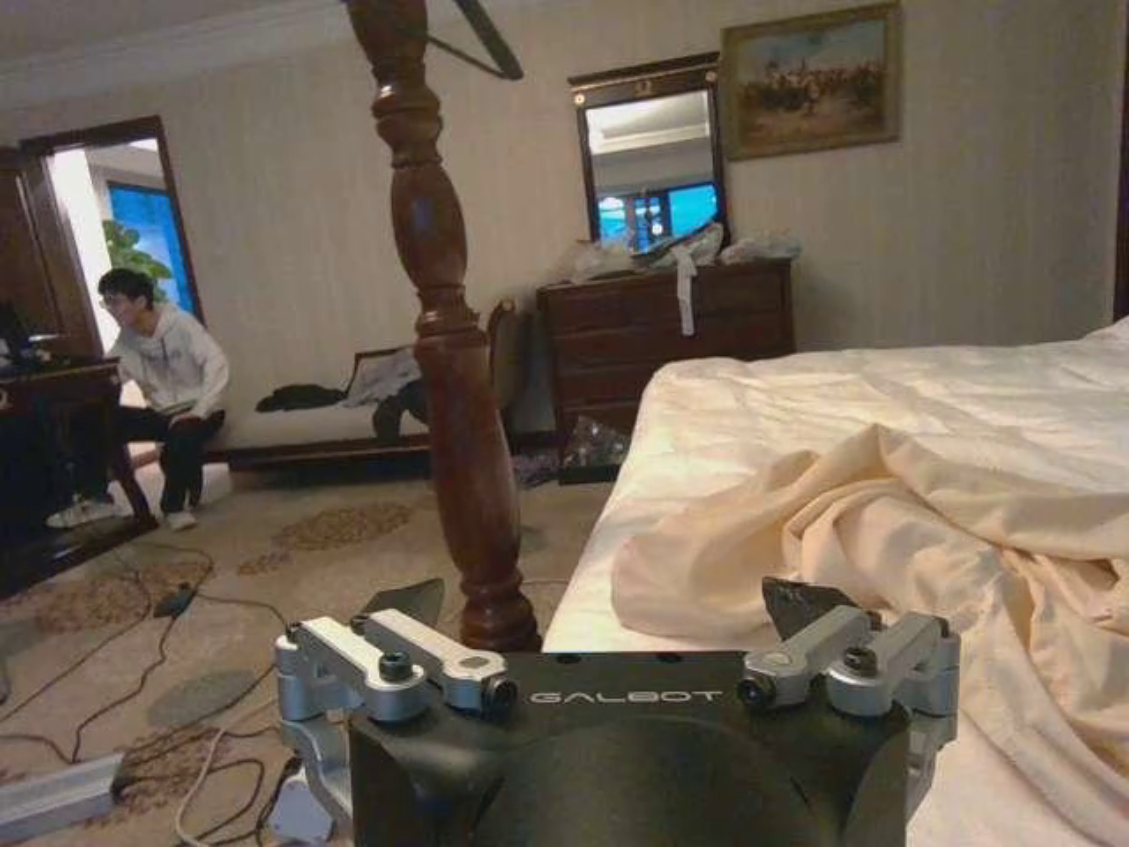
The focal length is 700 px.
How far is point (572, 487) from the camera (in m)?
3.19
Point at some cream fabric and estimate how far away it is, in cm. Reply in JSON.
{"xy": [1006, 554], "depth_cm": 42.8}
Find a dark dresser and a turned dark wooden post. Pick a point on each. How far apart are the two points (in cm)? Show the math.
Dark dresser: at (613, 327), depth ~ 332.5 cm
Turned dark wooden post: at (471, 472), depth ~ 81.1 cm
Difference in the image plane ~ 63.8 cm
Depth difference = 332.5 - 81.1 = 251.4 cm
Distance = sqrt(difference in the image plane**2 + depth difference**2) = sqrt(63.8**2 + 251.4**2) = 259.4 cm
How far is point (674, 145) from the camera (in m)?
3.53
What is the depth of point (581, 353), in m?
3.38
